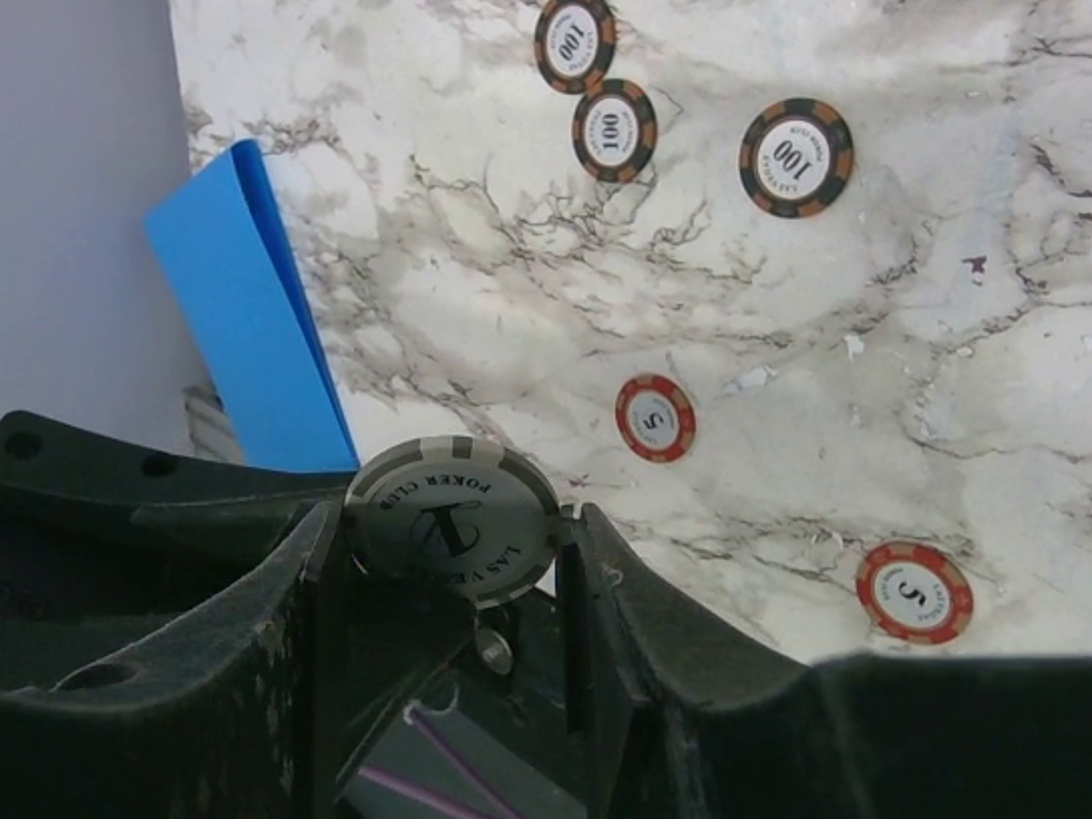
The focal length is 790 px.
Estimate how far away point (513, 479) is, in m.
0.137
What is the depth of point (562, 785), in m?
0.472
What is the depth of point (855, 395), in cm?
28.3
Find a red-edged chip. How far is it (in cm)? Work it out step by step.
Pixel: (912, 588)
Edges: (857, 592), (972, 592)
Apparent size = 972 - 857 = 115 px
Real size ≈ 4.0 cm
Distance from the camera = focal length * real size / apparent size = 790 * 4.0 / 115 = 27.5 cm
